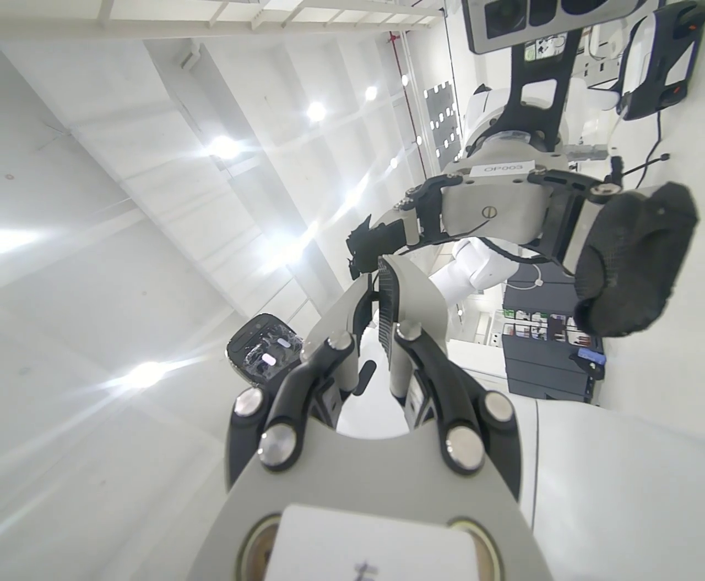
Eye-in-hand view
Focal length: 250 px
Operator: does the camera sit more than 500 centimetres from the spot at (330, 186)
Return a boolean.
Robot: False
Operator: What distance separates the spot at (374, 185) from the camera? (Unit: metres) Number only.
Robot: 4.859
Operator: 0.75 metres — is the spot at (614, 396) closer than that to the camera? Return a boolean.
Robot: False
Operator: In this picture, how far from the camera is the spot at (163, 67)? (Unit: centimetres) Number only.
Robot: 227.9
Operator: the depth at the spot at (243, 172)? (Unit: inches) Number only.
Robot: 108.5
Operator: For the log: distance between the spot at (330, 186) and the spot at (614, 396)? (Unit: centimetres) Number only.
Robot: 389.1
